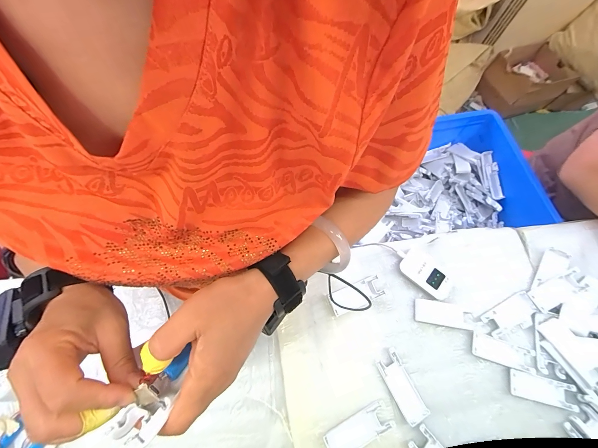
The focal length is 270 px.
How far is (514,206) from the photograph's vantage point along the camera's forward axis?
2.464 ft

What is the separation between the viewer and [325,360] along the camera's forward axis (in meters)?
0.446

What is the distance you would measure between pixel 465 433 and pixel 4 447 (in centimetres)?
67.6

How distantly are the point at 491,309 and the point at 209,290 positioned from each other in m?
0.519

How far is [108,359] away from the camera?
20.6cm

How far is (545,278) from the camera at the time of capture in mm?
513

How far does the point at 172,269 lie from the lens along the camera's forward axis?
0.705 ft

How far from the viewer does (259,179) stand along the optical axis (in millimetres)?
186

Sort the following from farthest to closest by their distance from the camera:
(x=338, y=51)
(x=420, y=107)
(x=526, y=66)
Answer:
(x=526, y=66) > (x=420, y=107) > (x=338, y=51)

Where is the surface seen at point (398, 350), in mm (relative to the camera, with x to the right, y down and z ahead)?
(170, 217, 461)

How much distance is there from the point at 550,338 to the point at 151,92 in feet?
2.219

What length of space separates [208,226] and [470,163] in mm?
846

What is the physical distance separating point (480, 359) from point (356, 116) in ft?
1.694

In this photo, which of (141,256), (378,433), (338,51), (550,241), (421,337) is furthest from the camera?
(550,241)

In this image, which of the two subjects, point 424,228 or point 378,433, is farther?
point 424,228

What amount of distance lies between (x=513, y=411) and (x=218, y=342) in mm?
529

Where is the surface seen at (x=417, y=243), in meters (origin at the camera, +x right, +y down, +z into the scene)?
(0.235, 0.038, 0.532)

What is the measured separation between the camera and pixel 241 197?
199 millimetres

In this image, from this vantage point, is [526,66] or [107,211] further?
[526,66]

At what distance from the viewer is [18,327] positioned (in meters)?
0.229

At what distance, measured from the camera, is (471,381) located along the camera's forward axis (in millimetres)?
457

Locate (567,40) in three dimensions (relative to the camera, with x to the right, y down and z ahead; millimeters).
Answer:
(1443, -988, 1445)

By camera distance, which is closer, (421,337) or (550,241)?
(421,337)
